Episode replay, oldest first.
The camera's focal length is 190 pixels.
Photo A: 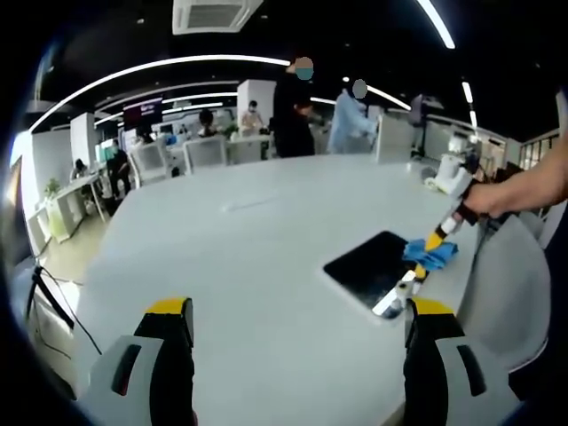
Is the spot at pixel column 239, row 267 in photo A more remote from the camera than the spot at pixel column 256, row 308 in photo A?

Yes

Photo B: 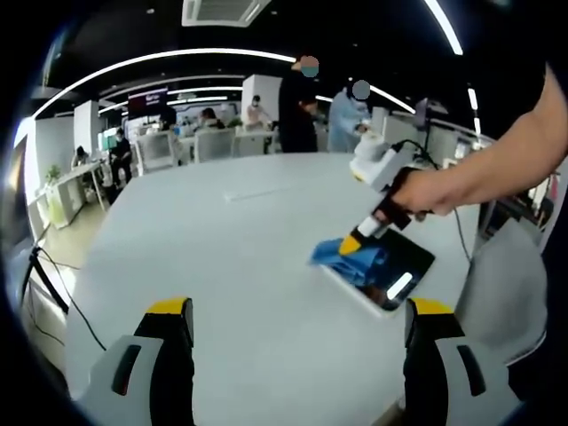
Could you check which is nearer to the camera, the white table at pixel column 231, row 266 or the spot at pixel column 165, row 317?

spot at pixel column 165, row 317

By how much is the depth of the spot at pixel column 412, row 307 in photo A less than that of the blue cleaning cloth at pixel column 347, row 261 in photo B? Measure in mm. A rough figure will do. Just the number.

221

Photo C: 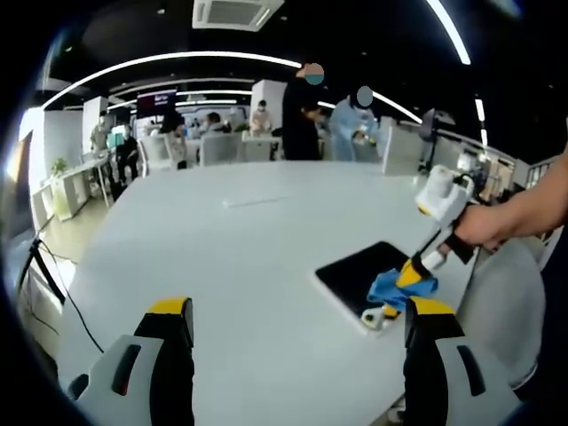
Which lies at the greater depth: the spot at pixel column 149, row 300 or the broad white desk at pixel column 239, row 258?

broad white desk at pixel column 239, row 258

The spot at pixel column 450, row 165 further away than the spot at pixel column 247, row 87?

No

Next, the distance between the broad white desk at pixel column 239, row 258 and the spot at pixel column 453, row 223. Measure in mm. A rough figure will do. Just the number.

376

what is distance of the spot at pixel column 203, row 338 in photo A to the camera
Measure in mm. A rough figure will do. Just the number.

199

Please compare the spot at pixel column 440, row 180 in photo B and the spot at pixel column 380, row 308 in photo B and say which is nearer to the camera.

spot at pixel column 440, row 180 in photo B

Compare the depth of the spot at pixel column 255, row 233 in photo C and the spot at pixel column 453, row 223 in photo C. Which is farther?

spot at pixel column 255, row 233 in photo C

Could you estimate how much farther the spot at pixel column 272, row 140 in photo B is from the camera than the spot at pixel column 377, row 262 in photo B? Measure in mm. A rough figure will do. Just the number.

2684

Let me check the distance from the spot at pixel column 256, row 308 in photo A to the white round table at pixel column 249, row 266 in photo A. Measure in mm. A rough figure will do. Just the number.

98

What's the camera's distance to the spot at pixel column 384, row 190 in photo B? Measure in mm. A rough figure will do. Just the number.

244

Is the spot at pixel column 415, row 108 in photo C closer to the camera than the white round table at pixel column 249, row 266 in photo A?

No

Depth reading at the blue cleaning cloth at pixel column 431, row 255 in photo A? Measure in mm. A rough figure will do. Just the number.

315

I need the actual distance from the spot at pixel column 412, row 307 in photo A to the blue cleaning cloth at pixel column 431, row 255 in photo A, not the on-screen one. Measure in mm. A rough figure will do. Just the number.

321

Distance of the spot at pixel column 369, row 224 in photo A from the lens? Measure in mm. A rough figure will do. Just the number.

478

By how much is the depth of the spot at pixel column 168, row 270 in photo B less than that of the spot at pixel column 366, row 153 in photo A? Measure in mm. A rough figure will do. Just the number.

1384

